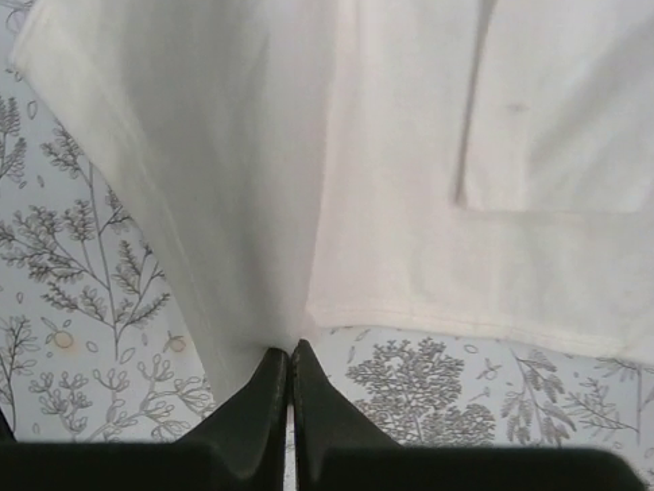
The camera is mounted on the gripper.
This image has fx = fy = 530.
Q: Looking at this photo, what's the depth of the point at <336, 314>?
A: Approx. 251 millimeters
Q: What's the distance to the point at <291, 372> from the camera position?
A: Approx. 114 millimeters
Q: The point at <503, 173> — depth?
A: Approx. 230 millimeters
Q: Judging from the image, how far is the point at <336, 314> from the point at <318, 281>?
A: Approx. 21 millimeters
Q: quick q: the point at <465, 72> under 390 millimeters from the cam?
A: Yes
